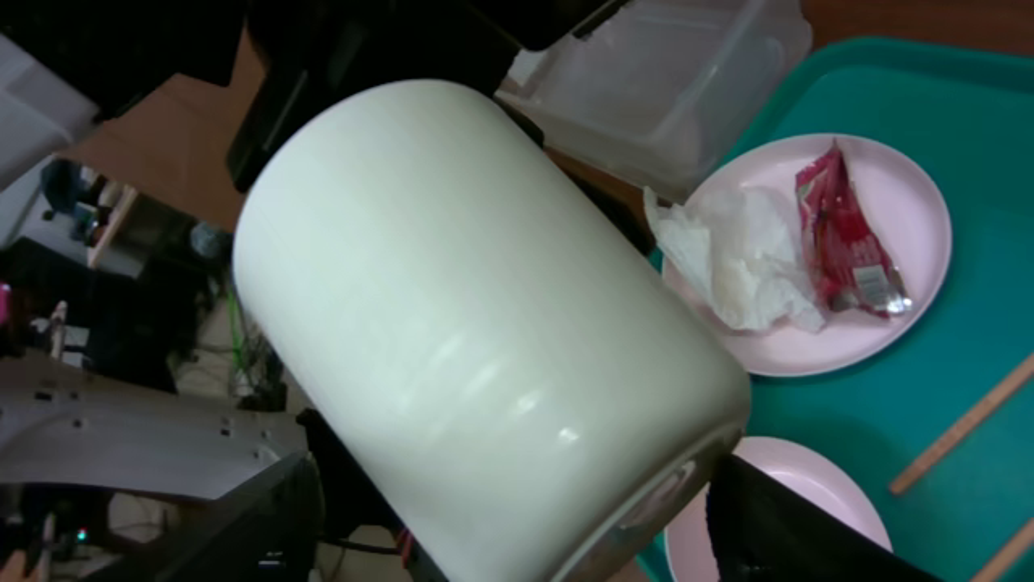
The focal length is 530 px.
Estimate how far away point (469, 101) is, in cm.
10.9
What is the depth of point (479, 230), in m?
0.090
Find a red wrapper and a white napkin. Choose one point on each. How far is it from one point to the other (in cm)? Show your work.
Red wrapper: at (857, 277), depth ≈ 34.3 cm
White napkin: at (727, 235), depth ≈ 41.4 cm
Offset across the image ≈ 6.6 cm
Depth offset = 41.4 − 34.3 = 7.1 cm
Straight-line distance = √(offset across the image² + depth offset²) = √(6.6² + 7.1²) = 9.7 cm
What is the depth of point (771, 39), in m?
0.406
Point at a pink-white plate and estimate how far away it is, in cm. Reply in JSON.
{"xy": [784, 350], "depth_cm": 36.3}
